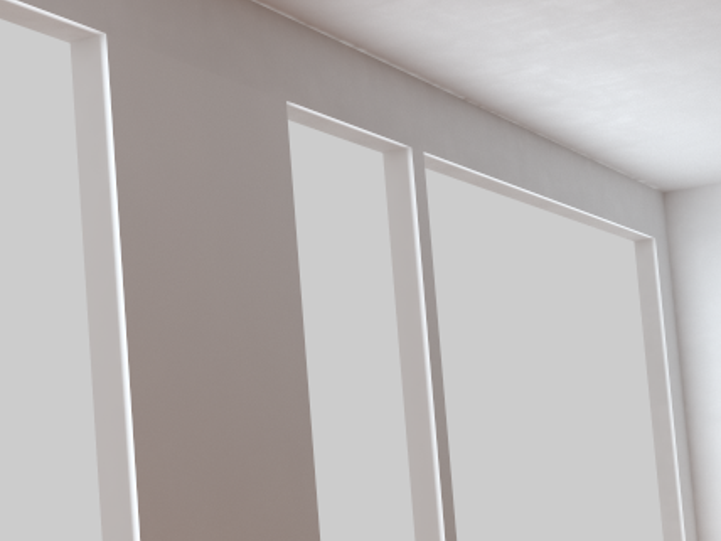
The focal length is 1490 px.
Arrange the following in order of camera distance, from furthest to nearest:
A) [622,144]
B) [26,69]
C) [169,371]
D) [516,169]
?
[26,69]
[622,144]
[516,169]
[169,371]

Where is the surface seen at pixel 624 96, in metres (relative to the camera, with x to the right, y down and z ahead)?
(0.96, -0.63, 5.45)

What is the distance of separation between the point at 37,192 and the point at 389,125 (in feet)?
13.7

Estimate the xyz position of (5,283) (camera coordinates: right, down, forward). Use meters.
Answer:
(-1.97, 0.08, 8.38)

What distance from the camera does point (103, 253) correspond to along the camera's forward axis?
11.4 ft

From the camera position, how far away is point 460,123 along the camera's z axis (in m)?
5.26

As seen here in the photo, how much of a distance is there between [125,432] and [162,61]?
93 centimetres

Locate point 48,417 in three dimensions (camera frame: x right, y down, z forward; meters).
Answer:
(-1.75, 0.82, 8.38)

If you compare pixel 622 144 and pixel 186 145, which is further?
pixel 622 144

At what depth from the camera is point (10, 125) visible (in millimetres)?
8378

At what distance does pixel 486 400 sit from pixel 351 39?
4.60 meters

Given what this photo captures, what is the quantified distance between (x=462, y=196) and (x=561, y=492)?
186cm

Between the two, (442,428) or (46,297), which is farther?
(46,297)

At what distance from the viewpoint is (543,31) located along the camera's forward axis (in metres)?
4.60

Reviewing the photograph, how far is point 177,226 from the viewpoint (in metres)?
3.66

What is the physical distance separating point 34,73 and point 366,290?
226 centimetres

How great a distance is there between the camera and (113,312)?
3443mm

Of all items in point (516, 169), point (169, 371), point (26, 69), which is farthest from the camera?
point (26, 69)

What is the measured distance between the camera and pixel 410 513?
8.68 meters

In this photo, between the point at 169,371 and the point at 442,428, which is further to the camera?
the point at 442,428

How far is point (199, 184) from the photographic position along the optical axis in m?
3.77

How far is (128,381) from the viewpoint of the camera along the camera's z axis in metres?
3.40

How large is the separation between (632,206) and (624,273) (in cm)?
198
